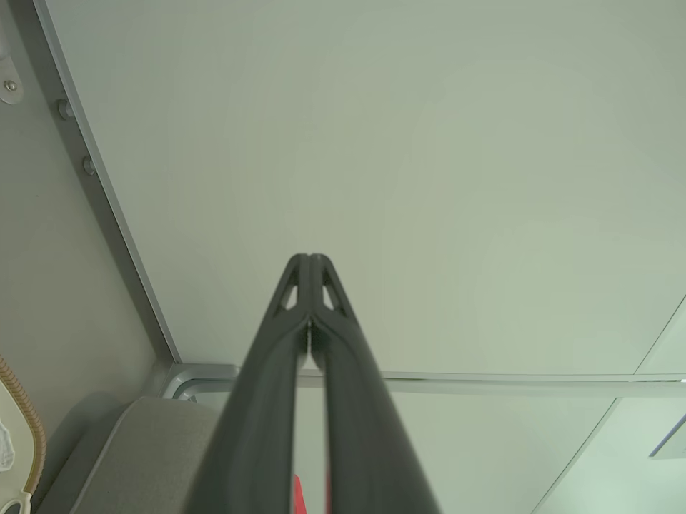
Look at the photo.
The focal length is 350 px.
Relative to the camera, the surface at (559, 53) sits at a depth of 47.1 cm.
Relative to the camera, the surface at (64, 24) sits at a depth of 41.2 cm.
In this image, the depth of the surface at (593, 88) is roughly 49.7 cm.
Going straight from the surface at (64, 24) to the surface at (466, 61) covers 55.7 cm.
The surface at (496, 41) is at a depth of 46.2 cm.
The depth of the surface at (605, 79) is 49.0 cm.
